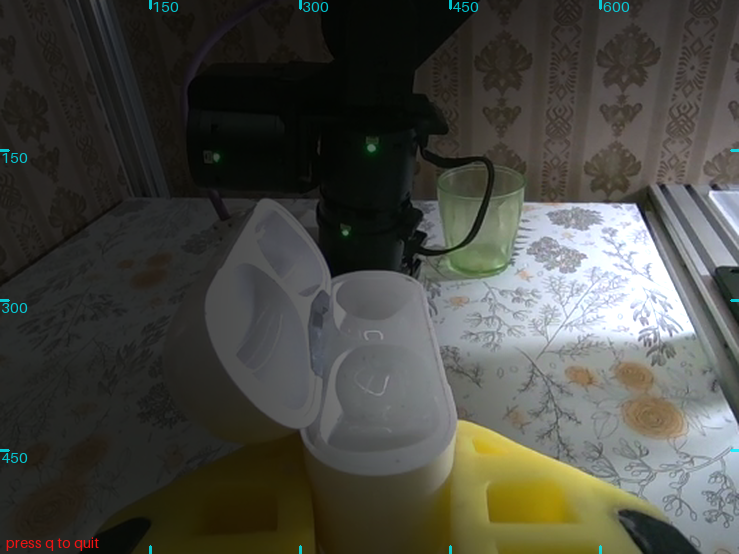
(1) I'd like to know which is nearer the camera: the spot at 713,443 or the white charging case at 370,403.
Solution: the white charging case at 370,403
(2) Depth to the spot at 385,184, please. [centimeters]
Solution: 29.5 cm
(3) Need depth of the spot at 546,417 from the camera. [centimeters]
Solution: 36.9 cm
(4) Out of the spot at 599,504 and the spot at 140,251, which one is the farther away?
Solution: the spot at 140,251
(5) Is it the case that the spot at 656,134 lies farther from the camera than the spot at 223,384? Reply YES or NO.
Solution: YES
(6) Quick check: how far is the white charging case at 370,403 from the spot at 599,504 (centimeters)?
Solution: 3.2 cm
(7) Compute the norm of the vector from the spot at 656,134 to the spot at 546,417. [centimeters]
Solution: 44.1 cm
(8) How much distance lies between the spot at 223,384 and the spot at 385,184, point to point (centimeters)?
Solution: 23.8 cm
